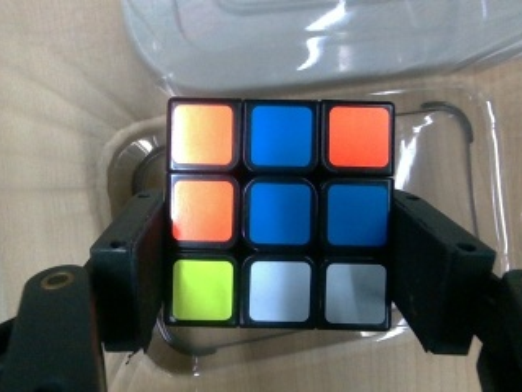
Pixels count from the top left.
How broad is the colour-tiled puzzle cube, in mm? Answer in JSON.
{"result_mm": 59}
